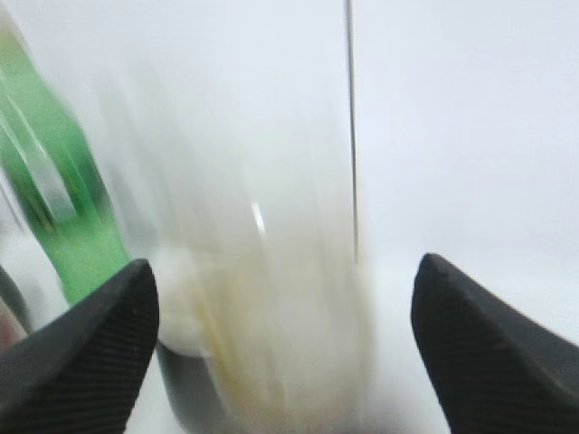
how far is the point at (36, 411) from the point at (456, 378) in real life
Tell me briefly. Looks like 3.1 inches.
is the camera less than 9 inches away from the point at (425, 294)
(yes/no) yes
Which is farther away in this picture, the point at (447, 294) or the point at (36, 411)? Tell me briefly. The point at (447, 294) is further away.
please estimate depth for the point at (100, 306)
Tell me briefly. Around 3.7 inches.
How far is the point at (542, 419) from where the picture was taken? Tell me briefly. Maybe 2.5 inches.
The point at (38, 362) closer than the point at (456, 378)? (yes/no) yes
